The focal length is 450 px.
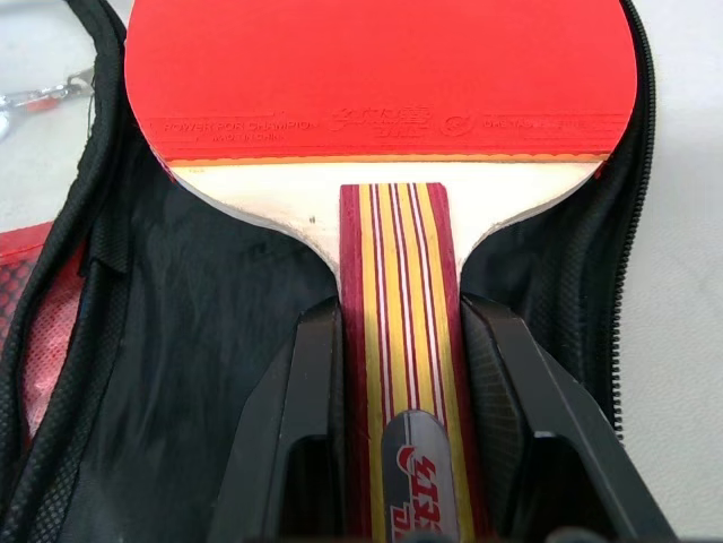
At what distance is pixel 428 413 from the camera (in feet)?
0.252

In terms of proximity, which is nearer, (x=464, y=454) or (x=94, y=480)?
(x=464, y=454)

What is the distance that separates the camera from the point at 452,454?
0.075 metres

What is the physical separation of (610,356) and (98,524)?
0.127 meters

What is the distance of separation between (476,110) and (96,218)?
11.5 cm

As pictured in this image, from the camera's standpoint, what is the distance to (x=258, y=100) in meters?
0.117

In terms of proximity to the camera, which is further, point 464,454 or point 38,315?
point 38,315

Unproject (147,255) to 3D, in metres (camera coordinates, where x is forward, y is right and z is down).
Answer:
(0.131, -0.062, -0.005)

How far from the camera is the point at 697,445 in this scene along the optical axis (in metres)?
0.104

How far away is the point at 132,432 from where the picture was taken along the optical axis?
0.108 metres

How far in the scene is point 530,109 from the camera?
4.68 inches

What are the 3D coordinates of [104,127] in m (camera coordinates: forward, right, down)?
(0.145, -0.082, -0.047)

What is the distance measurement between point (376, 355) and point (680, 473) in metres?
0.079

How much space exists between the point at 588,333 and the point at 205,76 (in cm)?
12.0

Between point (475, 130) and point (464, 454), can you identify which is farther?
point (475, 130)

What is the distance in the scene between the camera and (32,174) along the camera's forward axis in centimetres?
15.8

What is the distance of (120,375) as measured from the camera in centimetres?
11.4

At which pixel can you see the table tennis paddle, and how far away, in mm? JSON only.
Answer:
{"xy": [379, 68], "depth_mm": 121}
